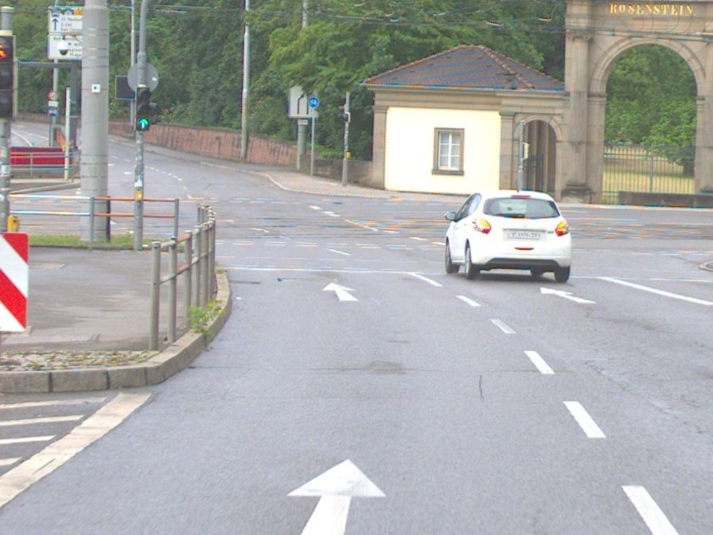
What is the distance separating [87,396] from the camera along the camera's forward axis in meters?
20.5

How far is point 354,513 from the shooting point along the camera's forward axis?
13316 mm

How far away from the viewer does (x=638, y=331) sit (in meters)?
30.2

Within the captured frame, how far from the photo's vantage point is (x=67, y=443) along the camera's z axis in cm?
1712

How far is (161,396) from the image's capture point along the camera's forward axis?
20.6m

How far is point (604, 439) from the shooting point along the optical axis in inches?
689

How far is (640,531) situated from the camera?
41.6ft

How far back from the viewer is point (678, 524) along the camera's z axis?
12962 mm
